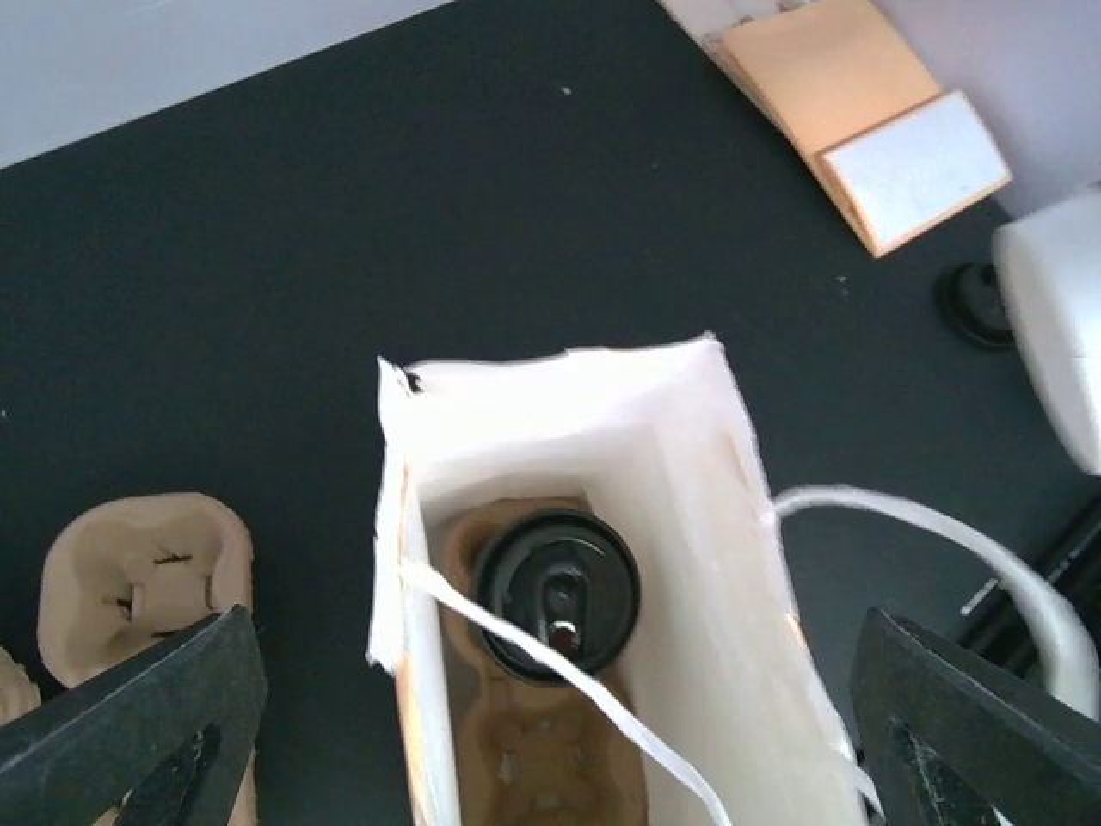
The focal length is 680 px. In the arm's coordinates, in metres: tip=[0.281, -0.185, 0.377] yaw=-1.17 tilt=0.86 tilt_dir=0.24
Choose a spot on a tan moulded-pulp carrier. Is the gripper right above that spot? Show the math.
Tan moulded-pulp carrier: at (525, 758)
Where the gripper would land: (457, 690)
Gap right in the image ≈ 0.045 m
Gap up in the image ≈ -0.038 m
Image right, in the arm's axes = (cos(yaw), sin(yaw)) = (cos(-1.17), sin(-1.17)) = (0.390, -0.921)
Image up, in the arm's axes = (-sin(yaw), cos(yaw)) = (0.921, 0.390)
Move = gap right * image right + gap up * image up = 0.045 * (0.390, -0.921) + (-0.038) * (0.921, 0.390) = (-0.017, -0.056) m
New position = tip + move = (0.281, -0.185) + (-0.017, -0.056) = (0.264, -0.241) m
Distance to move = sqrt((-0.017)^2 + (-0.056)^2) = 0.059 m
Lined up (within 0.02 m)? 0.059 >= 0.02, so no
